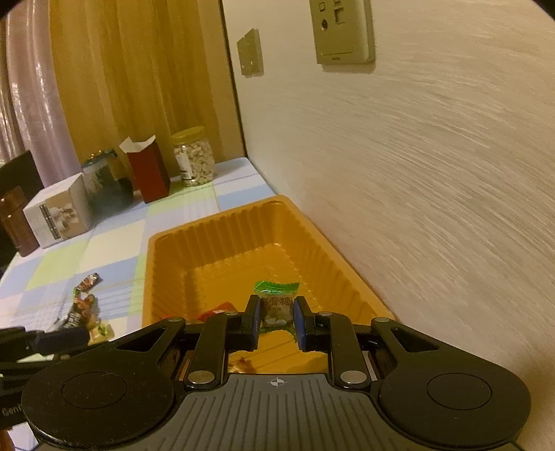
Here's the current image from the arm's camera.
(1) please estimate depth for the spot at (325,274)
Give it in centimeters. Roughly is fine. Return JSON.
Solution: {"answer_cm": 27}
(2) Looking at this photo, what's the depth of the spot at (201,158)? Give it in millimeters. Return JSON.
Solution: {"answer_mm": 599}
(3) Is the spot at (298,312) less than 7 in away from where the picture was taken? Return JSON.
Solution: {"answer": true}
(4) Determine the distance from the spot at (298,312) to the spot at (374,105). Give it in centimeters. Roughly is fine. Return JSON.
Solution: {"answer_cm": 16}
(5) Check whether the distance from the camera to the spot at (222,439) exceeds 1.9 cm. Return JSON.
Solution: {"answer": true}
